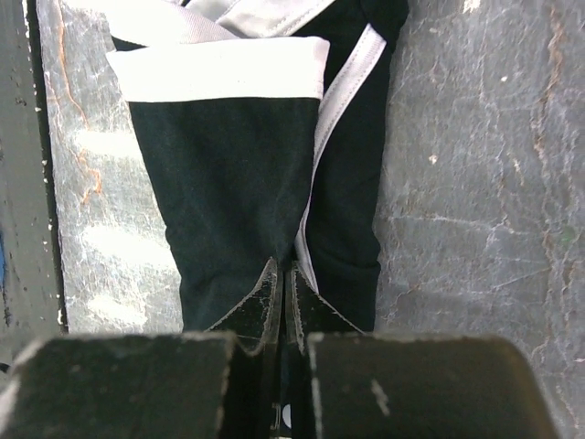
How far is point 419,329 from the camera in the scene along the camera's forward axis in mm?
154

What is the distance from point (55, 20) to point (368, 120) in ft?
0.595

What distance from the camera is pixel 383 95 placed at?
0.131 metres

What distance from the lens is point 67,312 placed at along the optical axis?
0.258m

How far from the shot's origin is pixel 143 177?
19.4 centimetres

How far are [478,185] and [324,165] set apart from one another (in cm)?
5.7

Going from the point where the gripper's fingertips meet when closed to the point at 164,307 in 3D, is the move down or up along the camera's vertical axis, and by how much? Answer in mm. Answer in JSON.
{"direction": "down", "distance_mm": 32}

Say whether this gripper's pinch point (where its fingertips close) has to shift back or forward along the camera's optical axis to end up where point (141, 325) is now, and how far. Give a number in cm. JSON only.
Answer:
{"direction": "forward", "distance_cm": 8.0}

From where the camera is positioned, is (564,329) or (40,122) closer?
(564,329)

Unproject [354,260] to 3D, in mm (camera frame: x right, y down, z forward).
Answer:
(25, 16, 143)

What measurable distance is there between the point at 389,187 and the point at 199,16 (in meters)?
0.094

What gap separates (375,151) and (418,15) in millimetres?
49

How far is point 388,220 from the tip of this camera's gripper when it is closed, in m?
0.047

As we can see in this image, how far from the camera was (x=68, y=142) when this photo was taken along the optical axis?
21.1 centimetres

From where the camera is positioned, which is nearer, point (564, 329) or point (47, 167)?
point (564, 329)

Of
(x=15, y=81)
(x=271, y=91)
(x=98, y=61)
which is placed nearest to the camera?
(x=271, y=91)

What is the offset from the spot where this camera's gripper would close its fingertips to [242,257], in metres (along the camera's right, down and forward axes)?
(-0.019, -0.005, 0.006)

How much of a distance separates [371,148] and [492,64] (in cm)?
4.8

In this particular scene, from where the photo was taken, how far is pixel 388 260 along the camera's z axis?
152mm

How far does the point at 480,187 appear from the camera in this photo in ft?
0.428

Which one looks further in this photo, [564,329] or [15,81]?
[15,81]

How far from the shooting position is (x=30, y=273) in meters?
0.263

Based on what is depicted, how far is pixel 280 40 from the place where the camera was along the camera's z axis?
114mm

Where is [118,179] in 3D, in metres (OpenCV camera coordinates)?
(-0.098, -0.023, 0.203)

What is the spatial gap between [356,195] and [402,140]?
1.08 inches

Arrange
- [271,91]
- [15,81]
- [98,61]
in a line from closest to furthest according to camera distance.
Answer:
[271,91] < [98,61] < [15,81]

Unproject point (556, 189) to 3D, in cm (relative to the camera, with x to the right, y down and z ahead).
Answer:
(9.1, -1.1, 12.1)
